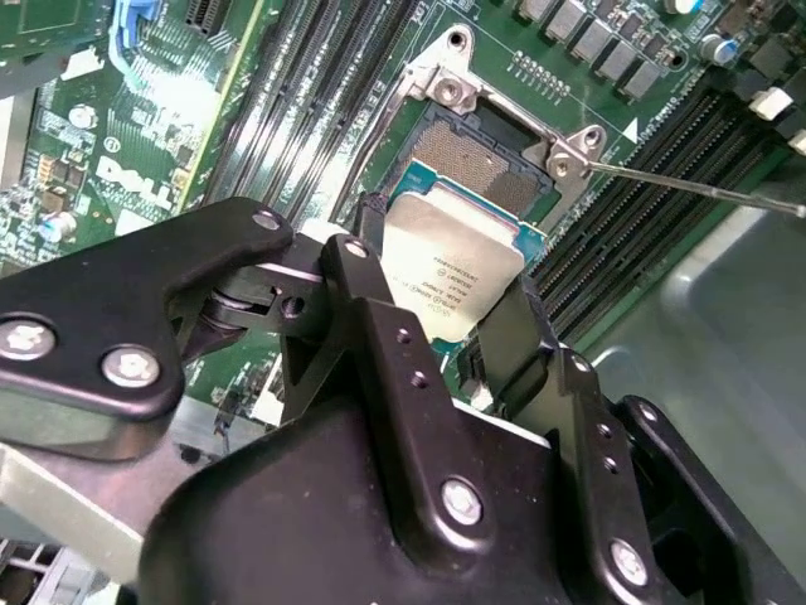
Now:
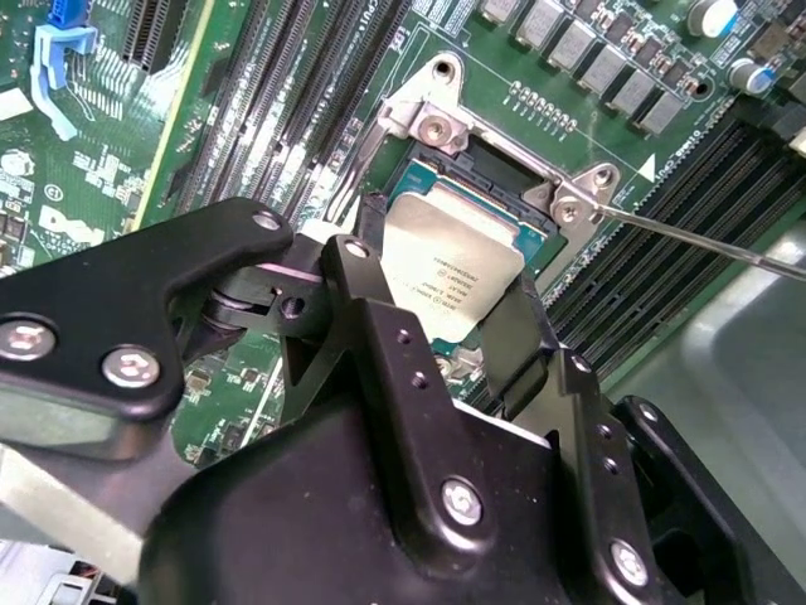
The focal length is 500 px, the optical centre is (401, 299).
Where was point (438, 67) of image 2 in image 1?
[452, 38]
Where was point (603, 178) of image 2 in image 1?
[593, 139]
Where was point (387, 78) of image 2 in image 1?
[408, 46]
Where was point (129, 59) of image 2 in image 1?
[191, 23]
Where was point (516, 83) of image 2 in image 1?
[519, 53]
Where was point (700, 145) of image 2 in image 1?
[676, 110]
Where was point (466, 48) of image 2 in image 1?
[476, 21]
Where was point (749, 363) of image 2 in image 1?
[718, 304]
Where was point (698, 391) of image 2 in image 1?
[674, 332]
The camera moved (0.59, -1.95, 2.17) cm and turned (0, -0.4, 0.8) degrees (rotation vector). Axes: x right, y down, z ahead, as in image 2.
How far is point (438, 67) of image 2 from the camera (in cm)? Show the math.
Same point in image 1: (452, 38)
Lens distortion: small
Corrected for the turn = (452, 38) rotated by (0, 0.4, -0.8) degrees = (452, 37)
Parallax in y = 37 − 67 = -30 px
Pixels from centre = 37 − 299 = -262 px
Depth = (focal length × move down − pixels from centre × move ahead) ÷ parallax = (500 × (-1.95) − (-262) × 2.17) ÷ (-30) = (-975 − (-568.54)) ÷ (-30) = -406.46 ÷ (-30) = 13.5 cm
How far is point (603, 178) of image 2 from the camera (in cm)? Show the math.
Same point in image 1: (593, 139)
Lens distortion: small
Corrected for the turn = (593, 139) rotated by (0, 0.4, -0.8) degrees = (595, 136)
Parallax in y = 136 − 178 = -42 px
Pixels from centre = 136 − 299 = -163 px
Depth = (focal length × move down − pixels from centre × move ahead) ÷ parallax = (500 × (-1.95) − (-163) × 2.17) ÷ (-42) = (-975 − (-353.71)) ÷ (-42) = -621.29 ÷ (-42) = 14.8 cm
